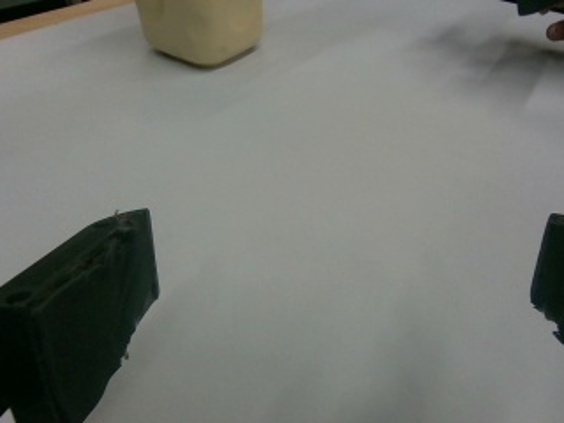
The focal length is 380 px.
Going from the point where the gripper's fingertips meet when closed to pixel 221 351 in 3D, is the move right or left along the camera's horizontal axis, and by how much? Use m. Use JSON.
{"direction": "left", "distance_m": 0.041}

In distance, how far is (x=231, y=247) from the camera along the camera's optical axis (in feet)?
0.613

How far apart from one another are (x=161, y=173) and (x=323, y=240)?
0.103 m

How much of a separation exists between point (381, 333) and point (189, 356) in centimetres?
7.6

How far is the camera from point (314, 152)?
0.793 feet

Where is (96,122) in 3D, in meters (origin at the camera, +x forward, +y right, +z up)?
(0.263, -0.123, 0.059)

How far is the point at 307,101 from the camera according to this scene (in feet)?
0.941

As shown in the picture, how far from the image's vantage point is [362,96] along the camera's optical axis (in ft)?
0.964

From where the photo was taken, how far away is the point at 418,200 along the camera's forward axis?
0.211 meters

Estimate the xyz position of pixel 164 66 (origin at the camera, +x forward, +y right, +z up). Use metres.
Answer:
(0.325, -0.097, 0.121)

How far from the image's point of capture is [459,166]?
0.233 m

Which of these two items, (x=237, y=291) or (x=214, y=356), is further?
(x=237, y=291)

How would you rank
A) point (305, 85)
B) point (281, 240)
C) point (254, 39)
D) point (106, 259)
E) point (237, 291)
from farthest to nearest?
point (254, 39)
point (305, 85)
point (281, 240)
point (237, 291)
point (106, 259)

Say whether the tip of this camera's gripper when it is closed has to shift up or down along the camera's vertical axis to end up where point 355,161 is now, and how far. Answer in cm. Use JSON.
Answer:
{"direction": "up", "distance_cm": 3.9}

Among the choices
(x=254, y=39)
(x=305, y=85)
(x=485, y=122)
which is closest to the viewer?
(x=485, y=122)

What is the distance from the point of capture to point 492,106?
0.286m

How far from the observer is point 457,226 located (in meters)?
0.197

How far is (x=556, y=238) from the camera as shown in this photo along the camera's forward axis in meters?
0.076

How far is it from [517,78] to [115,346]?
1.224ft

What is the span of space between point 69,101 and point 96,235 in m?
0.248

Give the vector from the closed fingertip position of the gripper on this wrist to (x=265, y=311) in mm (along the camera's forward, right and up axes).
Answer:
(50, -24, -34)

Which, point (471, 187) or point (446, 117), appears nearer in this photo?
point (471, 187)

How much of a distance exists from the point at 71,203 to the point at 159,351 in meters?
0.103

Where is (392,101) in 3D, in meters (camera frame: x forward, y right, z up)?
(0.289, 0.085, 0.085)

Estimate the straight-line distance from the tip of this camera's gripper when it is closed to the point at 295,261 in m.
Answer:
0.071

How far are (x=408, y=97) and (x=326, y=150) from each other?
0.100 m

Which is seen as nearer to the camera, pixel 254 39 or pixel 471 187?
pixel 471 187
